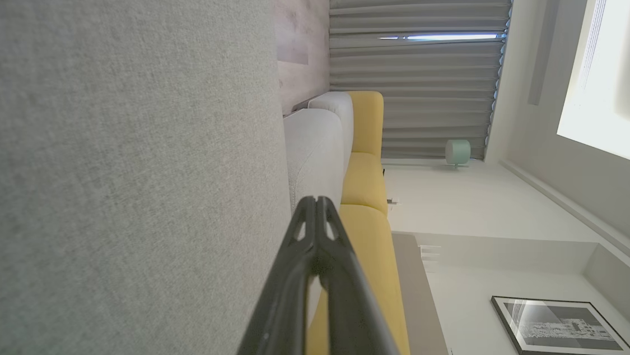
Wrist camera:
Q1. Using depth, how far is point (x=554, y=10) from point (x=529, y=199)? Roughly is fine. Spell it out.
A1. One hundred ninety-seven centimetres.

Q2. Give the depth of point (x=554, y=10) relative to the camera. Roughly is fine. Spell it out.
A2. Two hundred sixty-seven centimetres.

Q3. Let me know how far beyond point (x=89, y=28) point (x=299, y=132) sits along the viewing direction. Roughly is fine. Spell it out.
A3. Eighty-five centimetres.

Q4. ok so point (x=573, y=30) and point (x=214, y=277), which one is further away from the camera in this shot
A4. Point (x=573, y=30).

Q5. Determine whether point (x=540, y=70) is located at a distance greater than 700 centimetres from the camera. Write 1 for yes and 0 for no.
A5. 0

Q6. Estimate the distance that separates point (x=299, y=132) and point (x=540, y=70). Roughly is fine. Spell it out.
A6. Three hundred twenty-eight centimetres.

